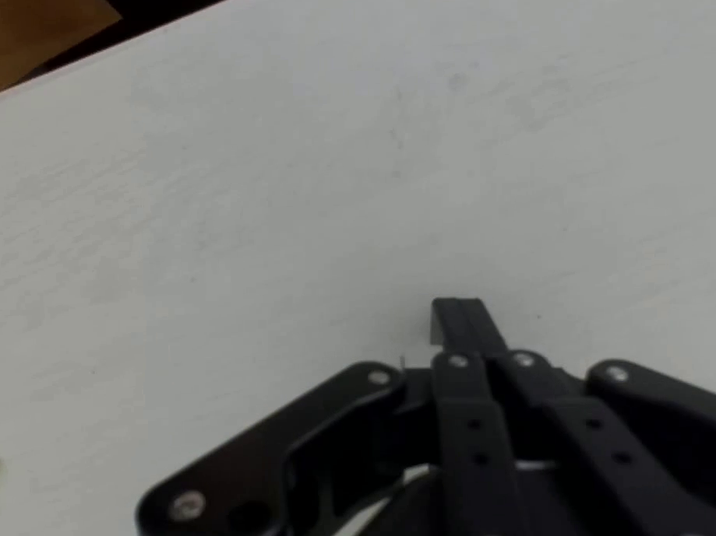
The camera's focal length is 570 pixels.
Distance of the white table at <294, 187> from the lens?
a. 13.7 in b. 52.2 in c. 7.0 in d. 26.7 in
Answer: c
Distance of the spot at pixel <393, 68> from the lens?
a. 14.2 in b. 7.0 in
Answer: b
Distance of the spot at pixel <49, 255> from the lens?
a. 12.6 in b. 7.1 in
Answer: b
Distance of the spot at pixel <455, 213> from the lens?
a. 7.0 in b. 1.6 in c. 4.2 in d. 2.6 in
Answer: a
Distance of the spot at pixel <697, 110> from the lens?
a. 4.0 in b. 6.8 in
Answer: b
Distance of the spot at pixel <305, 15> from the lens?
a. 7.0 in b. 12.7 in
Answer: a
